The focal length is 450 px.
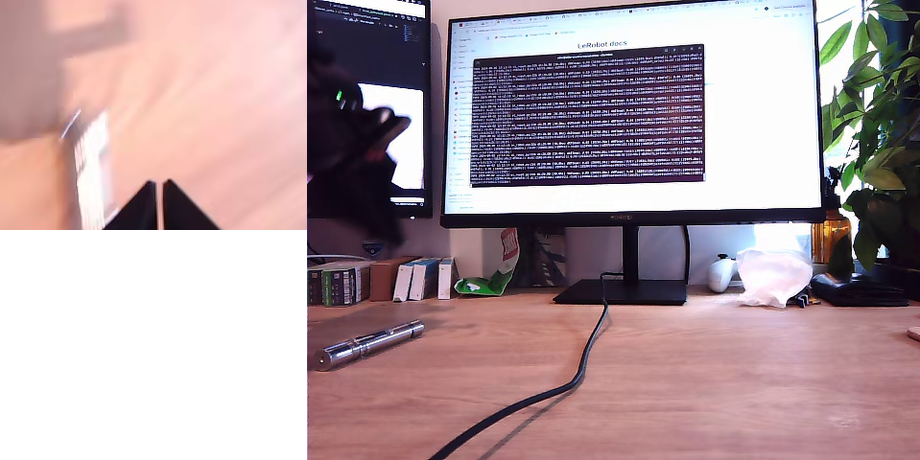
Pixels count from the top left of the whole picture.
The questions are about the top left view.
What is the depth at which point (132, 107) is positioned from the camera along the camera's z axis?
0.23m

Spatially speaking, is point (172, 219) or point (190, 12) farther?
point (190, 12)

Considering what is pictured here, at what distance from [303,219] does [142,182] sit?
0.12 metres

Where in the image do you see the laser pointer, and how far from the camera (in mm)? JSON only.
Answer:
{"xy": [89, 174], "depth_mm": 222}

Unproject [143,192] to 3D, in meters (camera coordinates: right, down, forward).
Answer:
(-0.003, 0.021, 0.124)

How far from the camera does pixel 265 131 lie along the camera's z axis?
0.888 ft

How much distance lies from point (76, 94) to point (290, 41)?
13.5 cm

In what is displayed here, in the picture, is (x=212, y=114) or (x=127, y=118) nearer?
(x=127, y=118)

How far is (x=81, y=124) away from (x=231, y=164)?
95 millimetres

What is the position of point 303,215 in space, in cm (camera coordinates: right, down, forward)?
(9.6, 6.5, 29.6)

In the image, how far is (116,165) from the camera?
8.99 inches

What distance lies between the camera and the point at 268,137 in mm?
272

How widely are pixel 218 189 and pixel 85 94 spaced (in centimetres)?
9.8

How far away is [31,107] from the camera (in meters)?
0.20

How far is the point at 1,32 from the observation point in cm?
19.4

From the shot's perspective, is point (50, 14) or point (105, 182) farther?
point (105, 182)

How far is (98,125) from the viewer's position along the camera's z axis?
22.0 centimetres

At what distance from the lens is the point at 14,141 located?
0.20 meters
